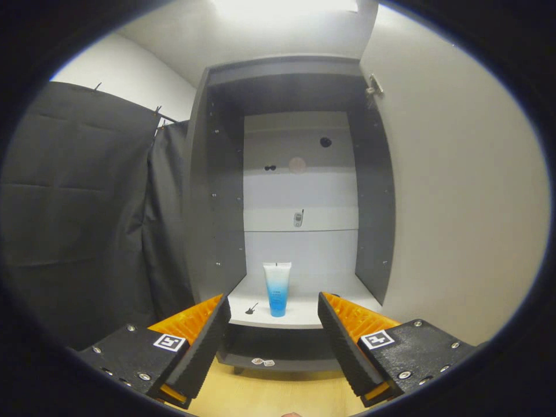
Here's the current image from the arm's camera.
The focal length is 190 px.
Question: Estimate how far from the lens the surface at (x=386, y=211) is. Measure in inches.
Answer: 12.7 inches

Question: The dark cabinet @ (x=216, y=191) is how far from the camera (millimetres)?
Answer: 383 millimetres

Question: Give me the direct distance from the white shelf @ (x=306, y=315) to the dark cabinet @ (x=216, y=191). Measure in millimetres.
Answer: 342 millimetres

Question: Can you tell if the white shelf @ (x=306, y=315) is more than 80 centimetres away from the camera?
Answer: No

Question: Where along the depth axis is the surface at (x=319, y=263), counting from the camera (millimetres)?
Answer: 526 millimetres

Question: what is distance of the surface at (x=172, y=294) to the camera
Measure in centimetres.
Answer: 78.8 centimetres

